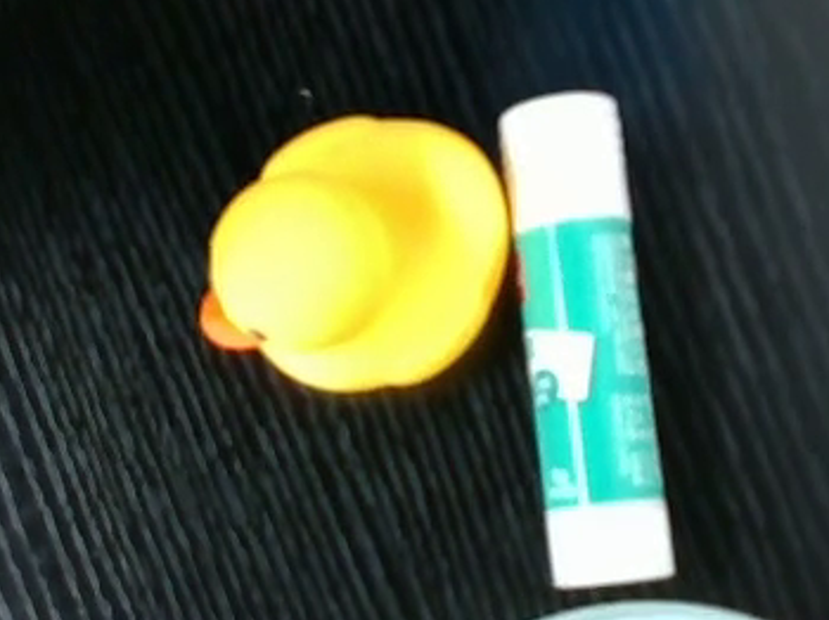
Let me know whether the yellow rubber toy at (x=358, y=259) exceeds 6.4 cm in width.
no
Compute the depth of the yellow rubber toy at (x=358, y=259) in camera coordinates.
0.233 m
